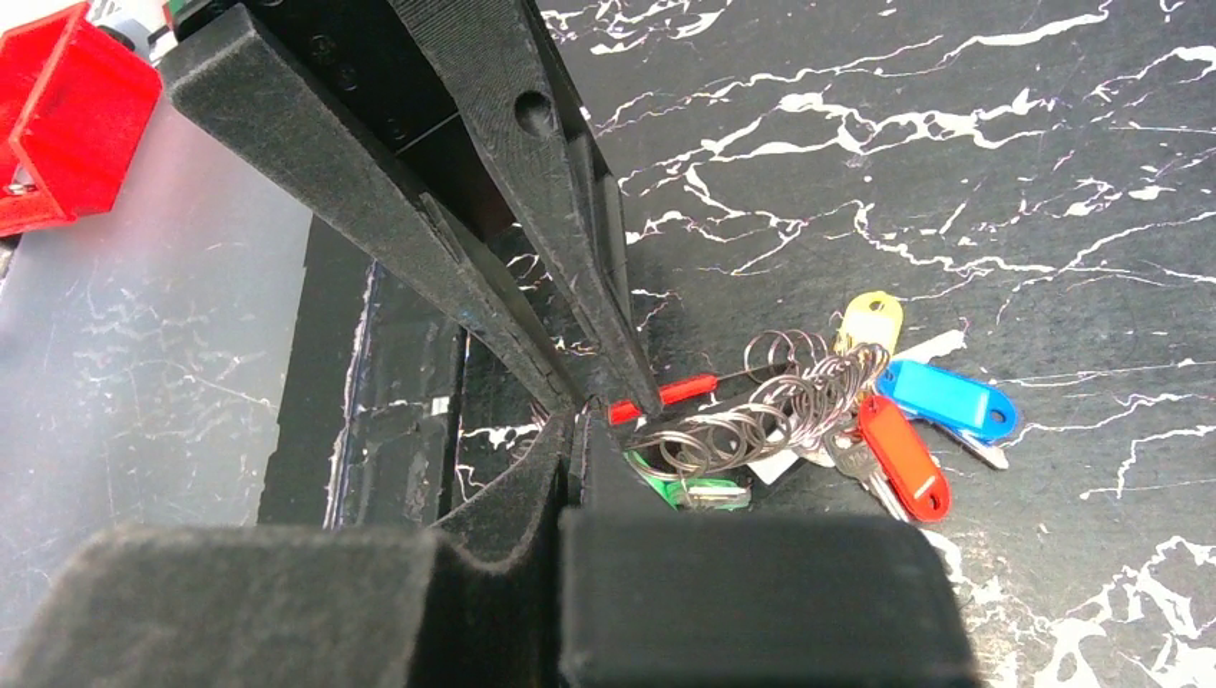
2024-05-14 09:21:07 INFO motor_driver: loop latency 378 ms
- I need the width of the object at (904, 463).
- 0.017 meters
- Find the true width of the blue tag at (947, 402).
- 0.018 meters
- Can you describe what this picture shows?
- Black gripper fingers reach toward a bunch of keys with metal rings and colourful tags on a black surface with white marble-like veins, with a red bin off to the upper left.
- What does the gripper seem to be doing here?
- It seems to be picking up or handling a bunch of tagged keys.
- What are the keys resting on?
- The keys are lying on a black surface with white marble-like veins.
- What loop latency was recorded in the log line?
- The recorded loop latency was 378 ms.
